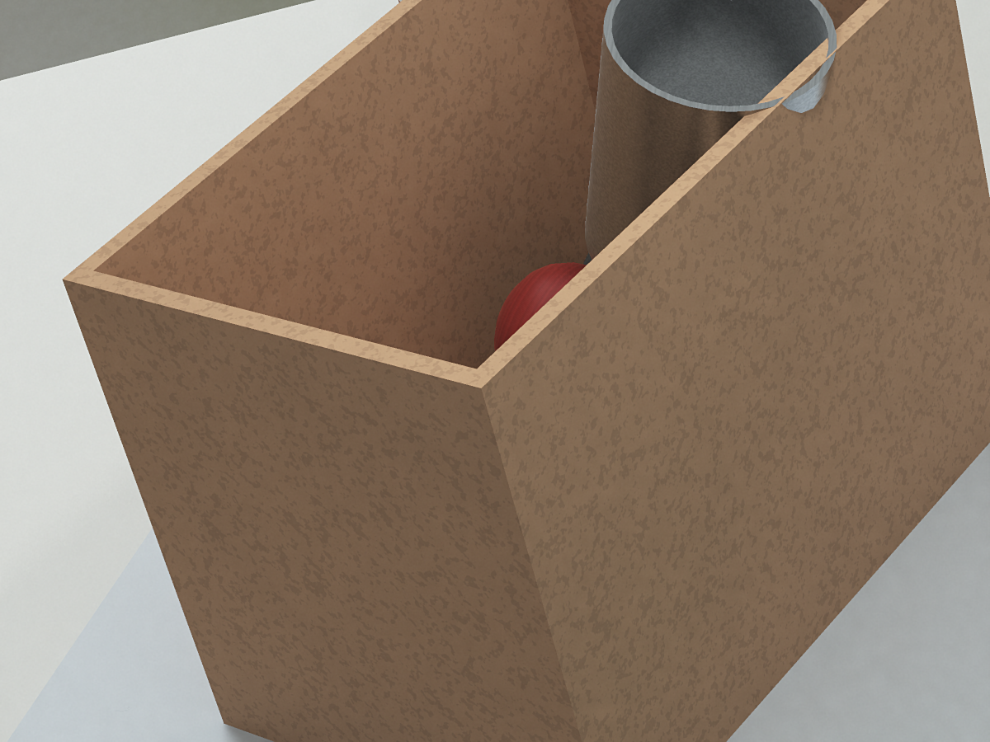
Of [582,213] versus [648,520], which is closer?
[648,520]

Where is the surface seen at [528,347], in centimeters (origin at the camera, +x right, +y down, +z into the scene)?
(1.1, -0.8, 111.8)

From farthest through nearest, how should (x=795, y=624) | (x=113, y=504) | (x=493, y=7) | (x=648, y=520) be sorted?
(x=113, y=504), (x=493, y=7), (x=795, y=624), (x=648, y=520)

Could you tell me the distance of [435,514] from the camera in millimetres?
1162

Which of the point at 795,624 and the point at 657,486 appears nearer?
the point at 657,486

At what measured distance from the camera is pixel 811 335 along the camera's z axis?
49.41 inches

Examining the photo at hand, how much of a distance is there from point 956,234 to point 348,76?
25.0cm

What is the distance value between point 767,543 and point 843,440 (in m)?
0.06

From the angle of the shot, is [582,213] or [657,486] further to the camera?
[582,213]

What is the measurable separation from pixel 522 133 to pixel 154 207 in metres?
0.21

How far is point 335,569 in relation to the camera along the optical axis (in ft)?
4.01

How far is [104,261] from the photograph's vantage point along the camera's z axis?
1.23m

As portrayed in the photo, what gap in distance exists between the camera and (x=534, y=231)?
1.43m

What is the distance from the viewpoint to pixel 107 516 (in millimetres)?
1486

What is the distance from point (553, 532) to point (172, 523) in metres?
0.19

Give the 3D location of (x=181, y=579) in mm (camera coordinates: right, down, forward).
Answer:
(-123, 81, 1297)

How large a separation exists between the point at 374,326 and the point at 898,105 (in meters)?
0.24

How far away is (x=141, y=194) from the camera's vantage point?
1.72 m

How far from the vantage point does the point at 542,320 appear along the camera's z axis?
44.37 inches

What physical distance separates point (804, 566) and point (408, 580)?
174 millimetres

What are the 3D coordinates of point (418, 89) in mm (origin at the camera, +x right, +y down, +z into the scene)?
(-31, -114, 1347)

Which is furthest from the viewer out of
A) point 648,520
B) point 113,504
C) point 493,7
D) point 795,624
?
point 113,504

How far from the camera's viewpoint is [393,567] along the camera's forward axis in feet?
3.93
